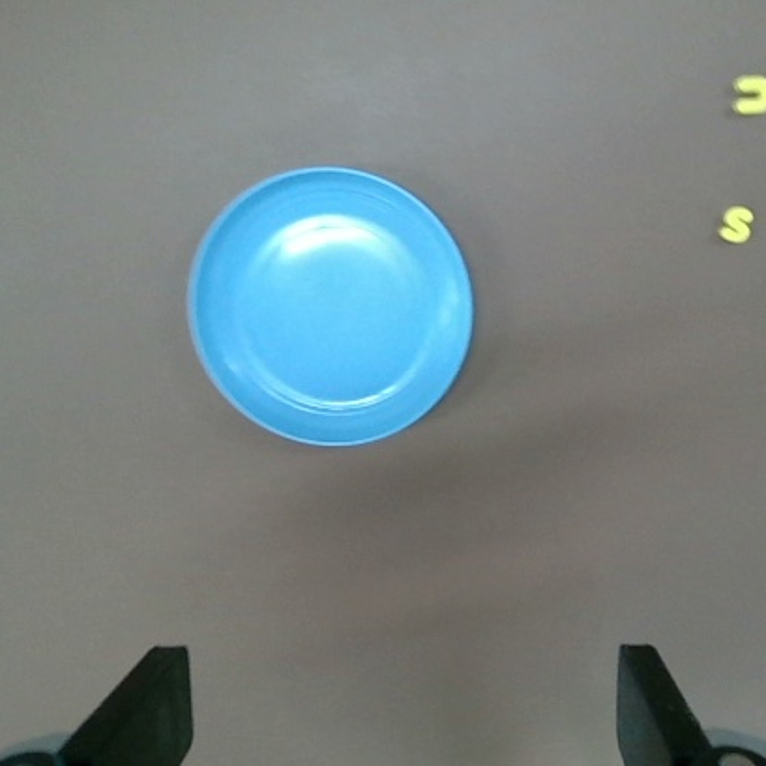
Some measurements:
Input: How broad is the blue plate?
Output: 197 mm, roughly.
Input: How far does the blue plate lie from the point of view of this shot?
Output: Roughly 529 mm from the viewpoint.
